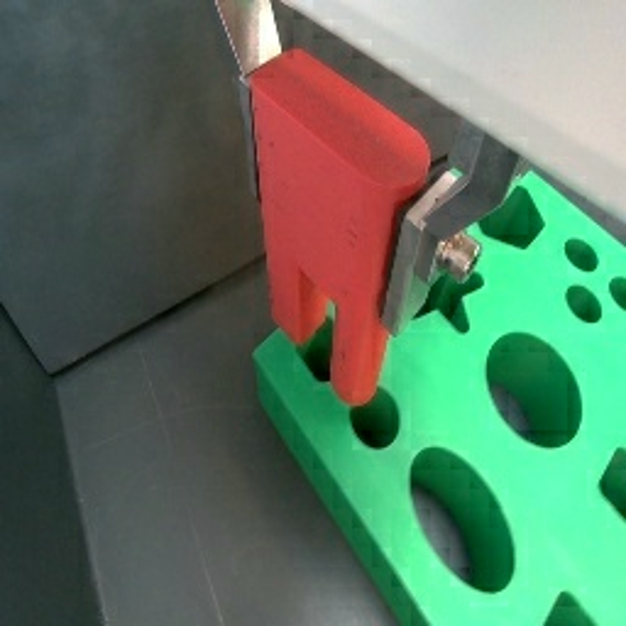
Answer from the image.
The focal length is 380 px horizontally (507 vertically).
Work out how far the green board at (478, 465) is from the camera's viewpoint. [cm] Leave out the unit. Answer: 19.1
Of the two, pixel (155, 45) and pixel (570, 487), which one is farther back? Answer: pixel (155, 45)
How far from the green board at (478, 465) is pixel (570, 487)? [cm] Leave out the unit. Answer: 4.6
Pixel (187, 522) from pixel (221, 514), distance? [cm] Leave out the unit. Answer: 2.0
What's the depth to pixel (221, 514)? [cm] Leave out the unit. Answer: 22.3
